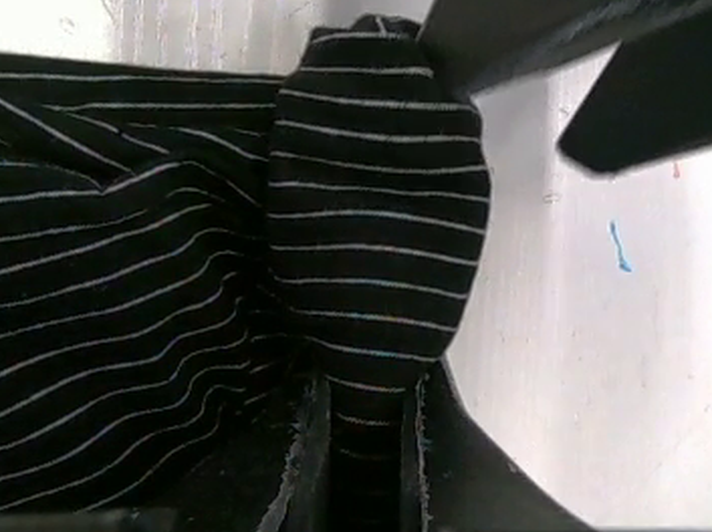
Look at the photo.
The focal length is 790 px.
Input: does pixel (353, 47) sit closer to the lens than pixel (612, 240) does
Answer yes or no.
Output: Yes
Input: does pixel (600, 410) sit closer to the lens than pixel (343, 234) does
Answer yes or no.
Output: No
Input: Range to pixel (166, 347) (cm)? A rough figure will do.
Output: 13 cm
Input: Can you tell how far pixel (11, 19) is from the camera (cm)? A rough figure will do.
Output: 13 cm
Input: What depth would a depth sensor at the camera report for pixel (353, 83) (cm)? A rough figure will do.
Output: 12 cm
